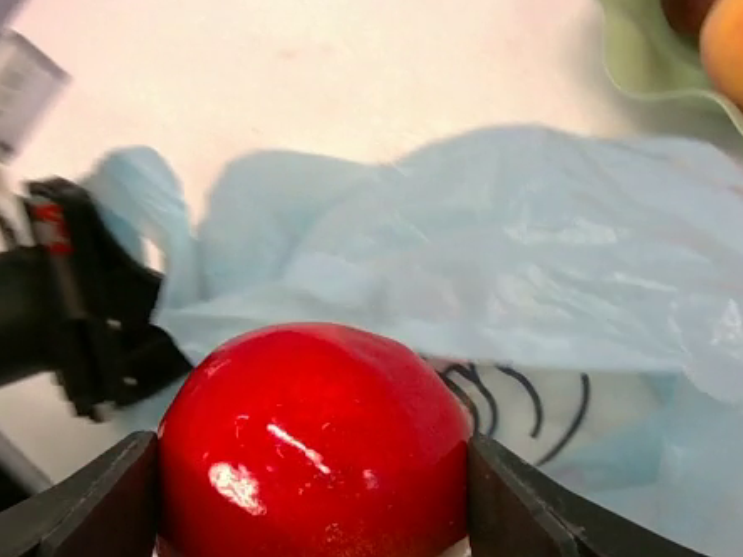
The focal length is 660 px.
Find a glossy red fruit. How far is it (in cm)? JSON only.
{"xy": [312, 443], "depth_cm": 12.5}
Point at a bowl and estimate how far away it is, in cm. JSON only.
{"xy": [651, 66], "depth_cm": 34.3}
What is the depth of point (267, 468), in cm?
12.4
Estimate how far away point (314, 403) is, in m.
0.129
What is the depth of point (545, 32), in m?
0.385
